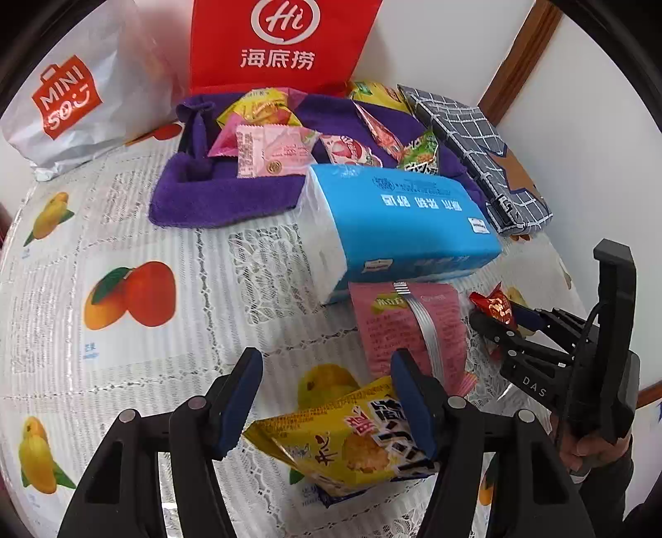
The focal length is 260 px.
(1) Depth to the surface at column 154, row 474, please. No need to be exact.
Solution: 5 centimeters or so.
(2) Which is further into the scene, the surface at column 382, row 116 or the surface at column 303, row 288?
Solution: Probably the surface at column 382, row 116.
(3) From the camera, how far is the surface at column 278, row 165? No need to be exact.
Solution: The surface at column 278, row 165 sits about 18 centimeters away.
